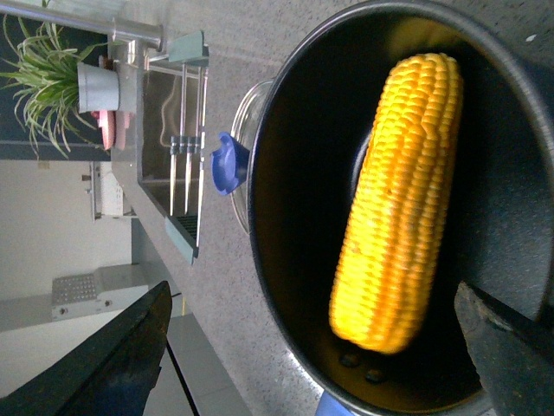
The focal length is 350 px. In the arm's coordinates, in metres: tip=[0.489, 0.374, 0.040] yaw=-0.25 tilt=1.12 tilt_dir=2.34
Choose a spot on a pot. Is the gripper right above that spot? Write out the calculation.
Pot: pixel (320, 106)
Spot straight below the gripper: (522, 258)
Offset right in the picture ≈ -0.095 m
Offset up in the picture ≈ 0.085 m
Picture right, in the arm's axes = (cos(yaw), sin(yaw)) = (cos(-0.25), sin(-0.25)) = (0.969, -0.247)
Picture up, in the arm's axes = (-sin(yaw), cos(yaw)) = (0.247, 0.969)
Move = offset right · picture right + offset up · picture up = -0.095 · (0.969, -0.247) + 0.085 · (0.247, 0.969) = (-0.071, 0.106) m
Target = tip + move = (0.489, 0.374) + (-0.071, 0.106) = (0.418, 0.480) m
Length of the move = √((-0.071)² + 0.106²) = 0.128 m
Lined up (within 0.02 m)? 0.128 ≥ 0.02, so no
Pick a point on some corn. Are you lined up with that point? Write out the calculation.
Corn: pixel (387, 262)
Spot straight below the gripper: (522, 258)
Offset right in the picture ≈ -0.041 m
Offset up in the picture ≈ -0.005 m
Picture right, in the arm's axes = (cos(yaw), sin(yaw)) = (cos(-0.25), sin(-0.25)) = (0.969, -0.247)
Picture up, in the arm's axes = (-sin(yaw), cos(yaw)) = (0.247, 0.969)
Move = offset right · picture right + offset up · picture up = -0.041 · (0.969, -0.247) + (-0.005) · (0.247, 0.969) = (-0.041, 0.005) m
Target = tip + move = (0.489, 0.374) + (-0.041, 0.005) = (0.448, 0.379) m
Length of the move = √((-0.041)² + 0.005²) = 0.041 m
Lined up (within 0.02 m)? 0.041 ≥ 0.02, so no
